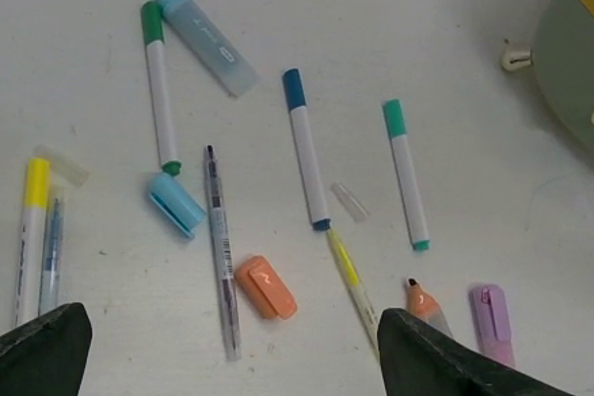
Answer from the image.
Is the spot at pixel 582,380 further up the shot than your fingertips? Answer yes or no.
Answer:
No.
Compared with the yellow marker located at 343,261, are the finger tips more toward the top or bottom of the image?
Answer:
The finger tips are nearer the bottom of the image than the yellow marker located at 343,261.
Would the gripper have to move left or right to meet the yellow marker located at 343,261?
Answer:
From what I can see, right.
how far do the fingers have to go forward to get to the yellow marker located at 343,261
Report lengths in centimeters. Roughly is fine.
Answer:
Roughly 16 centimeters.
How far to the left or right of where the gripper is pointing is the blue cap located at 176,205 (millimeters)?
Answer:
Looks like 42 millimeters left.
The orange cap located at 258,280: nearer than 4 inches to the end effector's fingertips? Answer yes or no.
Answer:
no
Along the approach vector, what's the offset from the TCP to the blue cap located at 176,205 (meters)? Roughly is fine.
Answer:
Roughly 0.16 meters.
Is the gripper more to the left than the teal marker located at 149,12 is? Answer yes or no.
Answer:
no
